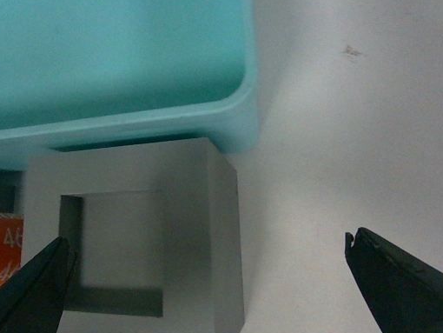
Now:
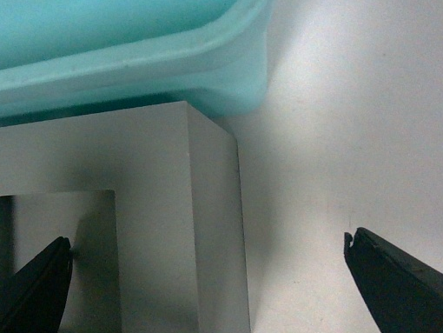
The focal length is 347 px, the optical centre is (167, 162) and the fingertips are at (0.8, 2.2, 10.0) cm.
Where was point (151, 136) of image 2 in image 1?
[187, 159]
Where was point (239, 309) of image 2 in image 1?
[236, 290]
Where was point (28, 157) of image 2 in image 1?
[104, 170]
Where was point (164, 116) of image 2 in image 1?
[195, 146]
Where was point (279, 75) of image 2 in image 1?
[266, 126]
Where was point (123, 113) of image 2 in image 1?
[170, 143]
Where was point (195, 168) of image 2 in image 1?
[212, 180]
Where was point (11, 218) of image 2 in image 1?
[82, 212]
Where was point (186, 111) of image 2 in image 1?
[208, 144]
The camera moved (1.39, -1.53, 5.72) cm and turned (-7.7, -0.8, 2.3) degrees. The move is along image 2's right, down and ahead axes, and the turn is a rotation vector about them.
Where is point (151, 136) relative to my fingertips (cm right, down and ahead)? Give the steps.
In image 1: (187, 159)
Lens distortion: small
Without the rotation = (187, 159) rotated by (7.7, 0.8, -2.3) degrees = (191, 111)
Disparity in x = 191 − 151 = 40 px
Pixels from centre = 191 − 167 = 24 px
Depth = (focal length × move right − pixels from centre × move ahead) ÷ disparity = (347 × 1.39 − 24 × 5.72) ÷ 40 = (482.33 − 137.28) ÷ 40 = 345.05 ÷ 40 = 8.6 cm
Right of the camera = (x − centre x) × depth ÷ focal length = (151 − 167) × 8.6 ÷ 347 = -0.4 cm
Down from the camera = (y − centre y) × depth ÷ focal length = (136 − 162) × 8.6 ÷ 347 = -0.6 cm
Offset = (right, down, depth) − fingertips = (-0.4, -0.6, 8.6) − (0.8, 2.2, 10.0) = (-1.2, -2.8, -1.4) cm
If I closed now, would that point be between the fingertips? no
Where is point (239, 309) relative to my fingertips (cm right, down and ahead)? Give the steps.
In image 1: (236, 290)
Lens distortion: small
Without the rotation = (236, 290) rotated by (7.7, 0.8, -2.3) degrees = (242, 237)
Disparity in y = 237 − 309 = -72 px
Pixels from centre = 237 − 162 = 75 px
Depth = (focal length × move down − pixels from centre × move ahead) ÷ disparity = (347 × (-1.53) − 75 × 5.72) ÷ (-72) = (-530.91 − 429) ÷ (-72) = -959.91 ÷ (-72) = 13.3 cm
Right of the camera = (x − centre x) × depth ÷ focal length = (239 − 167) × 13.3 ÷ 347 = 2.8 cm
Down from the camera = (y − centre y) × depth ÷ focal length = (309 − 162) × 13.3 ÷ 347 = 5.6 cm
Offset = (right, down, depth) − fingertips = (2.8, 5.6, 13.3) − (0.8, 2.2, 10.0) = (2.0, 3.4, 3.3) cm
If I closed now, would that point be between the fingertips? no
